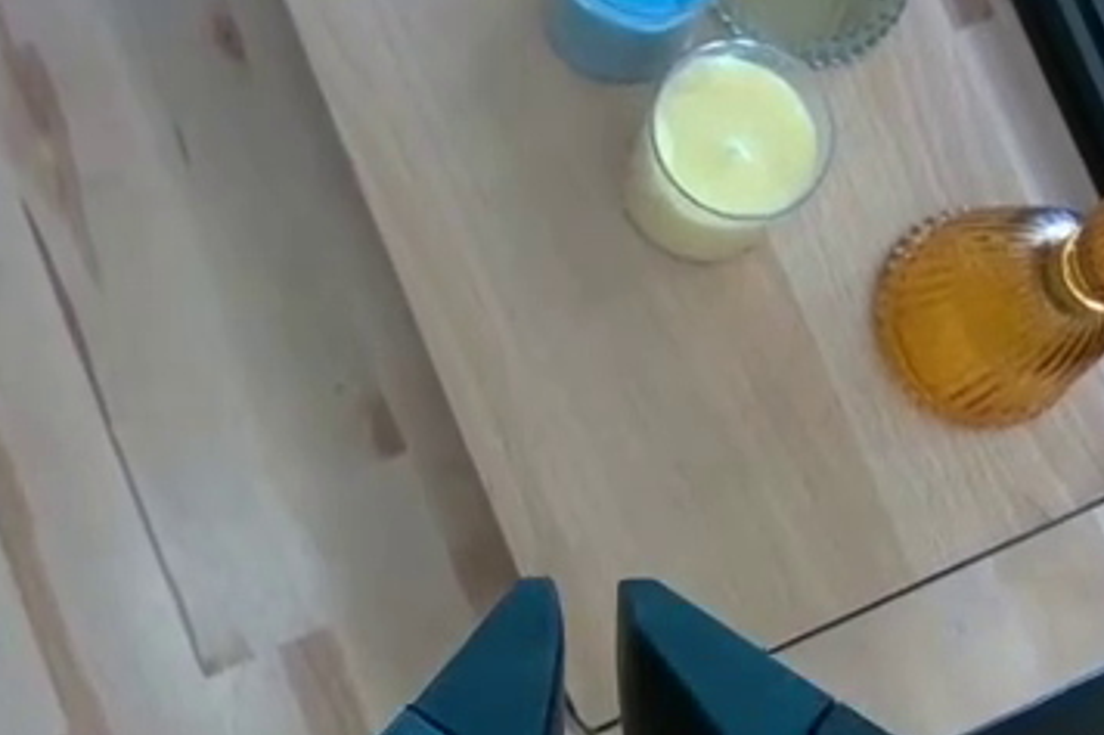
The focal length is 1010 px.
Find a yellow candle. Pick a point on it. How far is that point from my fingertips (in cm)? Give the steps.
Where the fingertips would meet: at (610, 631), depth ≈ 10.9 cm
Yellow candle: at (727, 162), depth ≈ 27.1 cm
Forward = object depth − fingertip depth = 27.1 − 10.9 = 16.2 cm
Right of the fingertips ≈ 4.7 cm
Down from the fingertips ≈ -9.8 cm
Distance = √(forward² + right² + down²) = √(16.2² + 4.7² + (-9.8)²) = 19.5 cm
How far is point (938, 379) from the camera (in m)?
0.300
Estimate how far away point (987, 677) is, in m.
0.348
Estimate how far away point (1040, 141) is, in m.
0.370
